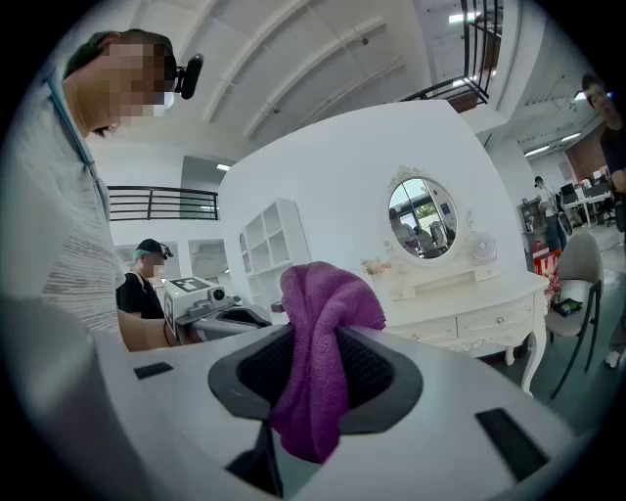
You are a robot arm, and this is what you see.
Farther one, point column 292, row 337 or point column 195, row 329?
point column 195, row 329
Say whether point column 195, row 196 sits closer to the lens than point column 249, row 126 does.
yes
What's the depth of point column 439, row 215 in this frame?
around 80.9 centimetres
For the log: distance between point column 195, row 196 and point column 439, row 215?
around 445.4 centimetres
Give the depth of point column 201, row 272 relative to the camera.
around 372.4 centimetres
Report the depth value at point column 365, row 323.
around 11.2 centimetres
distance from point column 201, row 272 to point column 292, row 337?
around 495.2 centimetres
